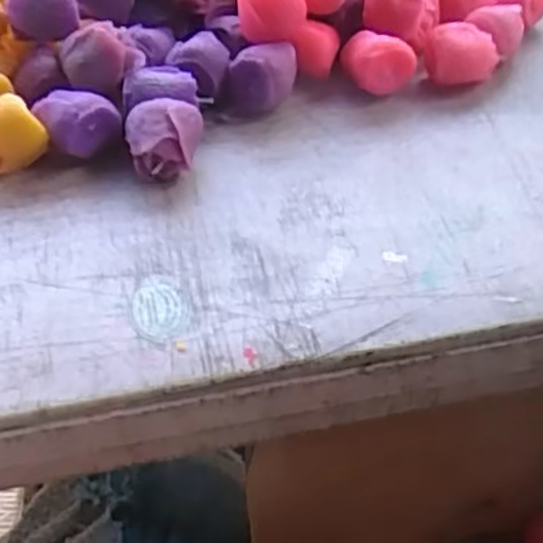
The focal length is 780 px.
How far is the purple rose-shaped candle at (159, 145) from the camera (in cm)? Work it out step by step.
Opposite edges: (164, 98), (164, 181)
Real span ≈ 4.4 cm
Span in pixels = 181 − 98 = 83 px
Distance from the camera = focal length × real span / span in pixels = 780 × 4.4 / 83 = 41.3 cm
